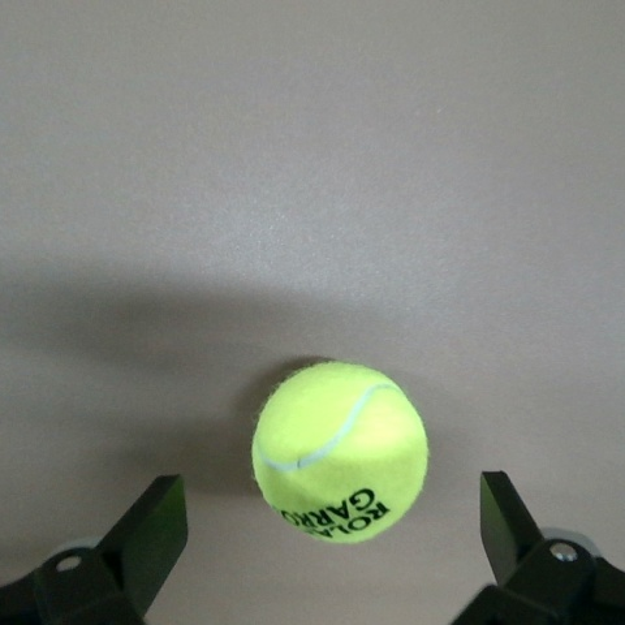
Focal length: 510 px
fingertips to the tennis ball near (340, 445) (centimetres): 2
